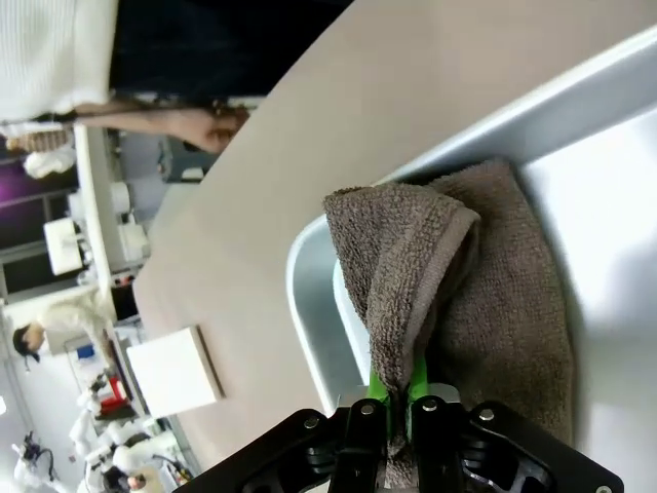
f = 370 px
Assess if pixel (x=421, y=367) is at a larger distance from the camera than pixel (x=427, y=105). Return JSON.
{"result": false}
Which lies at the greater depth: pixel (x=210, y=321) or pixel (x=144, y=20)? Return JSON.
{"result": "pixel (x=210, y=321)"}
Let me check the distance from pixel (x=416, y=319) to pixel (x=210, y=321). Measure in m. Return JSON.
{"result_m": 0.350}
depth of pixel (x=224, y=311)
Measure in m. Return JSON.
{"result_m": 0.376}
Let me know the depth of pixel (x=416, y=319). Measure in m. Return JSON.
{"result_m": 0.113}
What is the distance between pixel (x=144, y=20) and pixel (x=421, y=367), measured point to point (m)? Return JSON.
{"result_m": 0.326}
